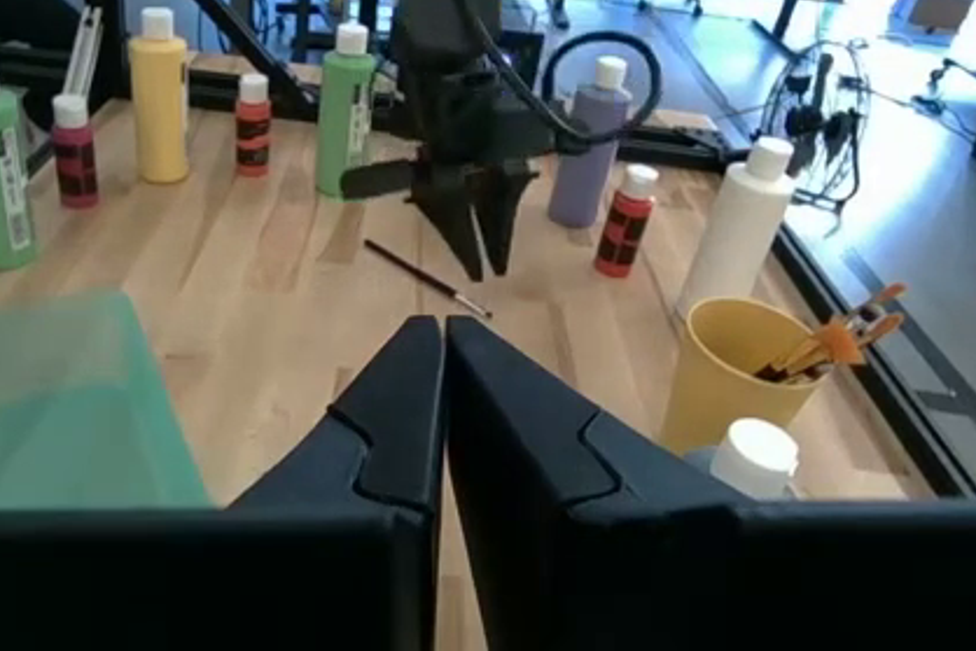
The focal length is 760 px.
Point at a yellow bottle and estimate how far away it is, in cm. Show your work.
Location: (159, 52)
Edges: (156, 7), (160, 182)
Span in pixels = √((160 − 156)² + (182 − 7)²) = 175 px
True span ≈ 16.3 cm
Distance from the camera = focal length × true span ÷ span in pixels = 760 × 16.3 ÷ 175 = 70.8 cm
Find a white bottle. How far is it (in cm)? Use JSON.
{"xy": [755, 194], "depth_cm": 55.7}
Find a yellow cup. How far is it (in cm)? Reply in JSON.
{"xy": [741, 332], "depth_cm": 47.7}
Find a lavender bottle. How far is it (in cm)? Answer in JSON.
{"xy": [601, 106], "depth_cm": 68.0}
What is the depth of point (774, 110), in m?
2.49
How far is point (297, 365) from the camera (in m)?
0.54
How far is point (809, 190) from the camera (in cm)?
265.1
